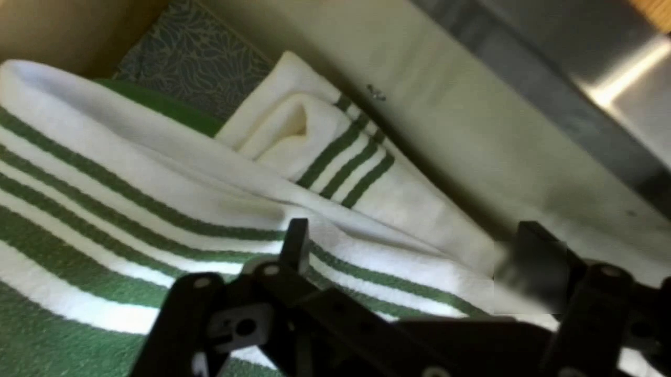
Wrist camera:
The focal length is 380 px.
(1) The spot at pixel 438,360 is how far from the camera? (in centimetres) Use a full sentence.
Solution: The scene depth at the spot at pixel 438,360 is 7.3 cm.
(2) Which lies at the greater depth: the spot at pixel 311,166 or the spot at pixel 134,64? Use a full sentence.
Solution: Ranking the spot at pixel 311,166 and the spot at pixel 134,64 by depth, the farther comes out as the spot at pixel 134,64.
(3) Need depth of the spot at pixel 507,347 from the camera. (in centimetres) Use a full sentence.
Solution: The distance from the camera to the spot at pixel 507,347 is 8.7 cm.
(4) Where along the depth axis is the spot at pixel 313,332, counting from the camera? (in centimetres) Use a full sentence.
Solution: The spot at pixel 313,332 appears at a camera distance of 9.1 cm.
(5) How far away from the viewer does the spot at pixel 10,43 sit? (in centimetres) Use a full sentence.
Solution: The spot at pixel 10,43 lies at roughly 16.6 cm from the camera.
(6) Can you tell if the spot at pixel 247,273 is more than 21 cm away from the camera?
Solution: no
